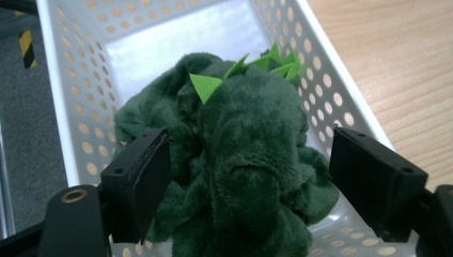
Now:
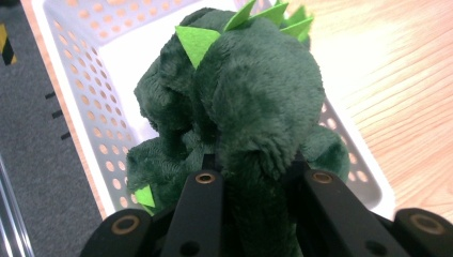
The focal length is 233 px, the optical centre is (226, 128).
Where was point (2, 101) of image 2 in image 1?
[16, 102]
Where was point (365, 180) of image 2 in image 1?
hidden
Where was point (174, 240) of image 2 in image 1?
on the gripper
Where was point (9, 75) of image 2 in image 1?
[26, 78]
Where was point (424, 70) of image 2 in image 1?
out of view
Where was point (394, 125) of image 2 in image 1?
[432, 153]
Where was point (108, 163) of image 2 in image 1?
[91, 165]
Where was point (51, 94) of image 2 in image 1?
hidden
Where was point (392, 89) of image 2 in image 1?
[429, 111]
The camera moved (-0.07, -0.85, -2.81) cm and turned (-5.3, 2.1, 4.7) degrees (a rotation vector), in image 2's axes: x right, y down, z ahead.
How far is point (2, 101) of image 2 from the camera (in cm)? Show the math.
In image 1: (16, 102)
Lens distortion: small
Corrected for the turn = (16, 102) rotated by (5.3, -2.1, -4.7) degrees = (-5, 97)
Parallax in x = -5 - 2 = -7 px, too small to triangulate
Depth: about 88.1 cm
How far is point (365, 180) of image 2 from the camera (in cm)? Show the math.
In image 1: hidden, so can't triangulate
Depth: about 15.9 cm
